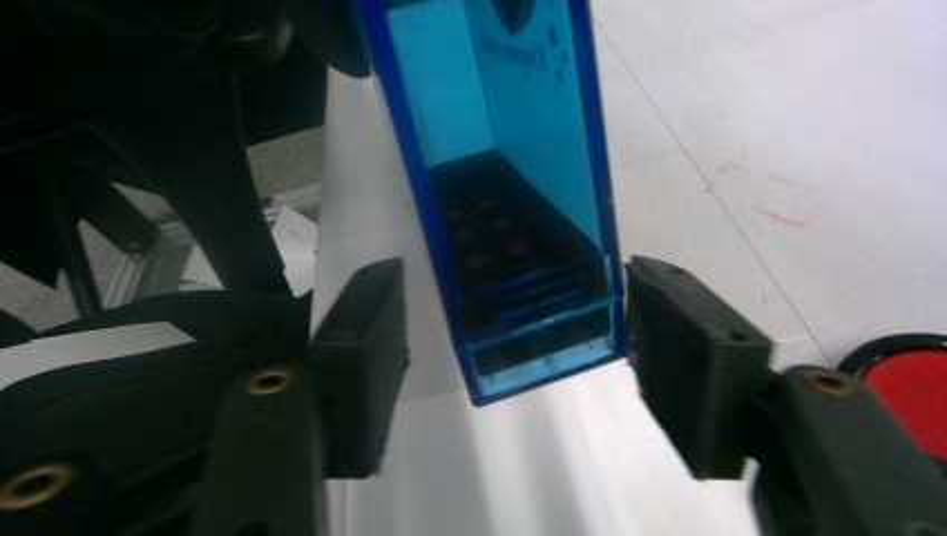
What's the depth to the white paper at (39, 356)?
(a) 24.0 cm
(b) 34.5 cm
(a) 24.0 cm
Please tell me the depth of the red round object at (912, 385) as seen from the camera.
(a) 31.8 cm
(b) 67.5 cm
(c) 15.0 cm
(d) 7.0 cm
(c) 15.0 cm
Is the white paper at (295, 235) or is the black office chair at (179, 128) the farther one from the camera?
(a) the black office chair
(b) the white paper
(b) the white paper
